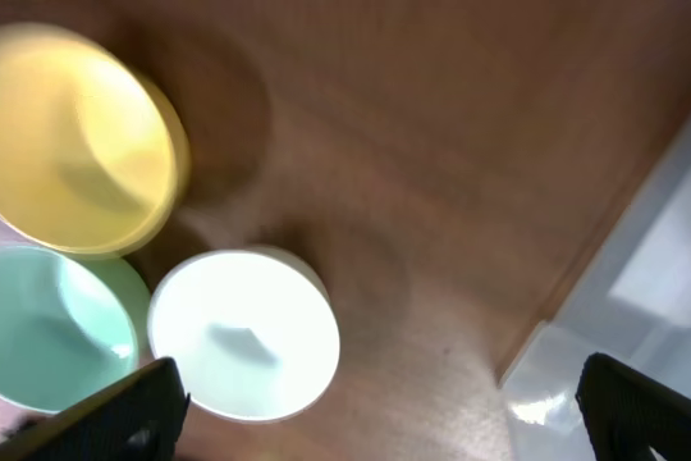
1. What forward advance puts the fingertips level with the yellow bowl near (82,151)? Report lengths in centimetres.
19.7 centimetres.
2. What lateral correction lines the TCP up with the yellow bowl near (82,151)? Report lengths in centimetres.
Left: 20.0 centimetres.
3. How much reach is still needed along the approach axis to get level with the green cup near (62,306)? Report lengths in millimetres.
179 millimetres.
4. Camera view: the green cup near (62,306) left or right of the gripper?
Left.
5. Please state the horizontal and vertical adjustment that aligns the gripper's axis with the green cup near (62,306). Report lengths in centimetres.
Left: 24.0 centimetres, down: 11.2 centimetres.
